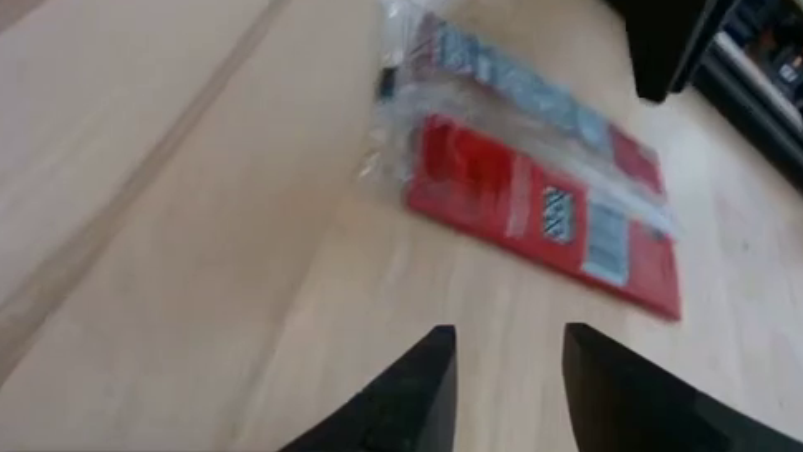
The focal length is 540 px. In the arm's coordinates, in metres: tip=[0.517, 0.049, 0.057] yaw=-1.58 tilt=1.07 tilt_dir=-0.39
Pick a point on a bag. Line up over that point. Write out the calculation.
Bag: pixel (537, 186)
Where the gripper would land: (377, 414)
Offset right in the picture ~ 0.065 m
Offset up in the picture ~ 0.112 m
Picture right, in the arm's axes = (cos(yaw), sin(yaw)) = (cos(-1.58), sin(-1.58)) = (-0.009, -1.000)
Picture up, in the arm's axes = (-sin(yaw), cos(yaw)) = (1.000, -0.009)
Move = offset right * picture right + offset up * picture up = 0.065 * (-0.009, -1.000) + 0.112 * (1.000, -0.009) = (0.111, -0.066) m
Goal = tip + move = (0.517, 0.049) + (0.111, -0.066) = (0.628, -0.017) m
Distance to move = sqrt(0.111**2 + (-0.066)**2) = 0.129 m
Lined up already (within 0.02 m)? 0.129 >= 0.02, so no
